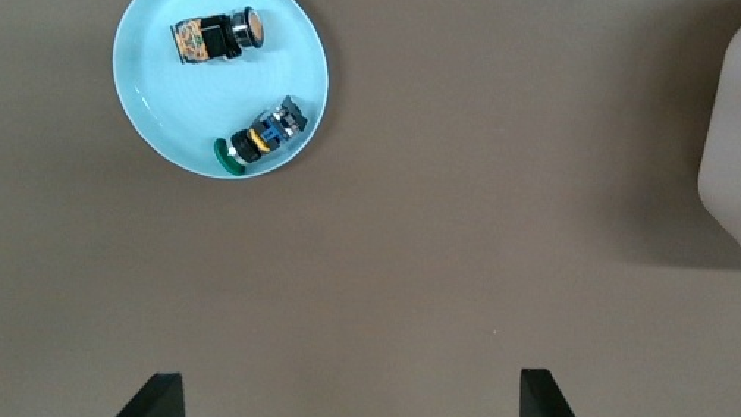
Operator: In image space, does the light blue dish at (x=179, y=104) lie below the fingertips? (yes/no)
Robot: no
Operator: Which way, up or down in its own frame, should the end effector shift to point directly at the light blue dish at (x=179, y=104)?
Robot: up
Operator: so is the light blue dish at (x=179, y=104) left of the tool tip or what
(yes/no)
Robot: yes
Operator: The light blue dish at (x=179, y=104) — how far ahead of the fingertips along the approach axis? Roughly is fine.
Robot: 0.36 m
